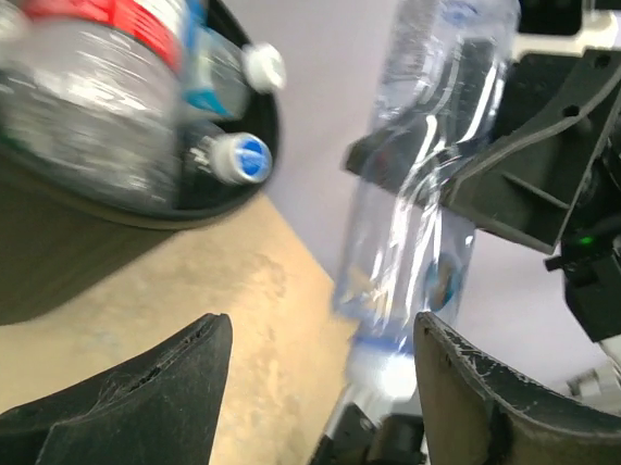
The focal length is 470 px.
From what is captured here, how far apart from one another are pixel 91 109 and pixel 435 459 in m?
0.177

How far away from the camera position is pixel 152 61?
20.0cm

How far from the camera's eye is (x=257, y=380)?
58.2cm

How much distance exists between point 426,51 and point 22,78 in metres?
0.163

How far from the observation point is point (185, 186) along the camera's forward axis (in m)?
0.294

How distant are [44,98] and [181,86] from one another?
5.8 cm

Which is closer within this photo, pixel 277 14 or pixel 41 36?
pixel 41 36

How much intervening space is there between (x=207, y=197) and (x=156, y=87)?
0.357 ft

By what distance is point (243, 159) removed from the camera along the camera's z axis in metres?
0.299

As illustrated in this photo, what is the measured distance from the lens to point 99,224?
0.251 m

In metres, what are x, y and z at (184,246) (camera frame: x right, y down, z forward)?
(-0.156, 0.017, 0.595)

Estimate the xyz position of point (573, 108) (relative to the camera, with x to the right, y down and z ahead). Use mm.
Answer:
(115, -54, 196)

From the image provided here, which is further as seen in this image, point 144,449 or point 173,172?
point 173,172

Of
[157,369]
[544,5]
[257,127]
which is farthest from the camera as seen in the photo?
[257,127]

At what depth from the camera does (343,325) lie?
0.743m

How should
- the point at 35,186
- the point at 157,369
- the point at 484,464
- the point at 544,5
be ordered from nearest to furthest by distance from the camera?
the point at 484,464, the point at 157,369, the point at 35,186, the point at 544,5

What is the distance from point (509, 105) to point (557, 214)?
63mm

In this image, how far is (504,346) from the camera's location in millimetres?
756

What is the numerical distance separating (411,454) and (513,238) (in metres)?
0.382

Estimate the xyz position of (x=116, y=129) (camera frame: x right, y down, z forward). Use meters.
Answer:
(-0.080, -0.043, 0.202)

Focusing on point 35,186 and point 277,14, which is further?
point 277,14

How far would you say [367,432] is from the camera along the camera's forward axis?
64.7 centimetres

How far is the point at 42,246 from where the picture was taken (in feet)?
0.907
